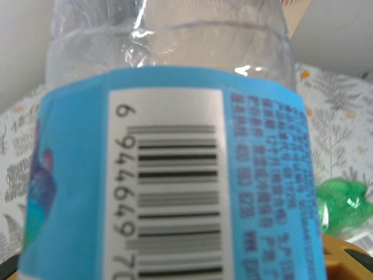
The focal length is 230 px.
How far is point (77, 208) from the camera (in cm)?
4.9
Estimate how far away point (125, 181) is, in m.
0.049
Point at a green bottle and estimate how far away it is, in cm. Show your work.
Position in the image: (344, 198)
Edges: (339, 177), (349, 228)
Span in the image = √((349 - 339)² + (228 - 177)²) = 52 px
True span ≈ 6.3 cm
Distance = focal length × true span / span in the image = 230 × 6.3 / 52 = 27.9 cm
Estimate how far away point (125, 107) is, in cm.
5.1
